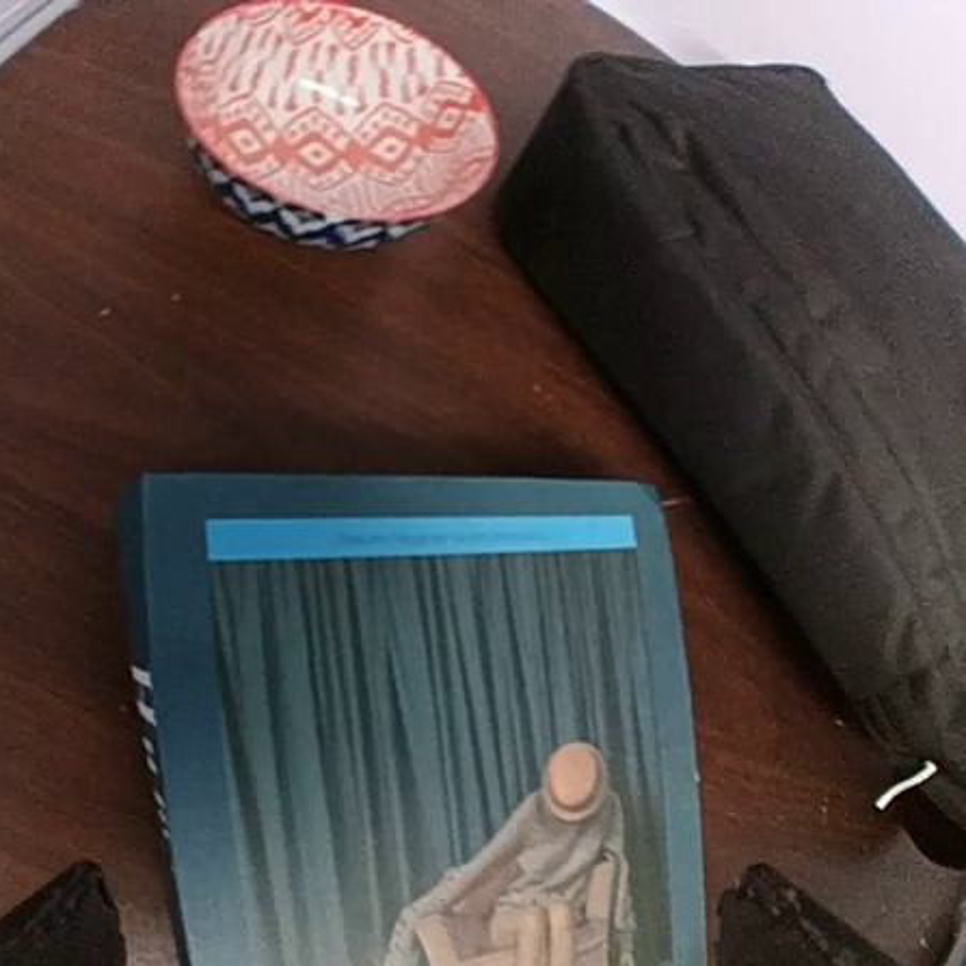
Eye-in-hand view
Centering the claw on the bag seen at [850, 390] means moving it 0.151 m to the right and 0.044 m up.
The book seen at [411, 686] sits 0.103 m from the gripper's fingertips.
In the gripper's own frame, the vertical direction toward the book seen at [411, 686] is down.
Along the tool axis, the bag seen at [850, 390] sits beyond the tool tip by 0.162 m.
